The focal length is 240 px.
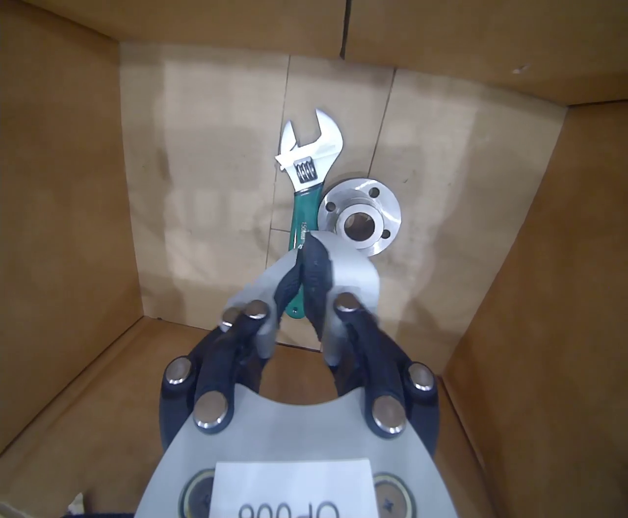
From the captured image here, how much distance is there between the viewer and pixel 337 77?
35.3 cm

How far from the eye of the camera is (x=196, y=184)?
0.437 m
